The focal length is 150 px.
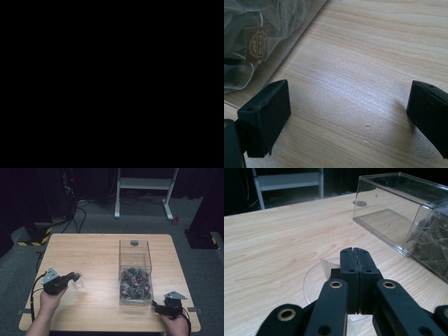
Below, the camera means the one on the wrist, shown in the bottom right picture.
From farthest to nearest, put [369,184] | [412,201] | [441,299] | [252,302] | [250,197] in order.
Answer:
[250,197] → [369,184] → [412,201] → [441,299] → [252,302]

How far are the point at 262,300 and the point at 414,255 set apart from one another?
0.930ft

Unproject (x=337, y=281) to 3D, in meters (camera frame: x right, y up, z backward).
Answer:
(0.001, -0.015, -0.075)

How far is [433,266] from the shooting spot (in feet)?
0.906

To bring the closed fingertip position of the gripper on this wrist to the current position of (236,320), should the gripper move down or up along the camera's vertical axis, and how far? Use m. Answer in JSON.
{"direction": "down", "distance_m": 0.079}

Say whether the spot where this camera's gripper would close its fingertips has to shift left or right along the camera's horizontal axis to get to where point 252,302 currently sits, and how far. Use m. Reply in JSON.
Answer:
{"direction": "left", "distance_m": 0.128}

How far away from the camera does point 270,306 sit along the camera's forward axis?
0.689 feet

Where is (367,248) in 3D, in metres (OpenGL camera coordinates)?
(0.069, 0.008, -0.328)

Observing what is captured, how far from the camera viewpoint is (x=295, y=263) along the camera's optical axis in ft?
0.910

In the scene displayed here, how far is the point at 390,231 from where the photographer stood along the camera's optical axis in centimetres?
32.6

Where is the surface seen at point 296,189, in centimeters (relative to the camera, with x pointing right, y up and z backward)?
(-55.1, 86.5, -212.3)

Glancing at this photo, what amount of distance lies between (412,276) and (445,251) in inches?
2.73

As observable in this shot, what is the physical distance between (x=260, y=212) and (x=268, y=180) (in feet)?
4.427

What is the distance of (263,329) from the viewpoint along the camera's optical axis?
0.164 feet

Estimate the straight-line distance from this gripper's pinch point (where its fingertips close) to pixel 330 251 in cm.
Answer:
19.9

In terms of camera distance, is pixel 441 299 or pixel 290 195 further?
pixel 290 195

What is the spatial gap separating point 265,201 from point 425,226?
2.027m

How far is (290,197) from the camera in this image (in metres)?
2.087

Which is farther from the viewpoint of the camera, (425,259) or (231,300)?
(425,259)

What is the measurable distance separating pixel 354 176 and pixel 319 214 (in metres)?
2.061

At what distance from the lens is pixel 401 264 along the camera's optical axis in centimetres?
29.6

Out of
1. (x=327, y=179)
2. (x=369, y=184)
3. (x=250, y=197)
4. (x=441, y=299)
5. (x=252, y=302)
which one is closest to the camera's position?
(x=252, y=302)

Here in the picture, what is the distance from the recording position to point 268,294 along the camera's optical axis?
0.224m

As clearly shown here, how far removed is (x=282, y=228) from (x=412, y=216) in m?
0.282

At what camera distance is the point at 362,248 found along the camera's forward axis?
0.327 meters

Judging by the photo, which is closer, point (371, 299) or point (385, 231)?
point (371, 299)

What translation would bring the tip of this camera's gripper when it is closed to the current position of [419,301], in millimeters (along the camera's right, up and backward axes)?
(119, -69, -120)
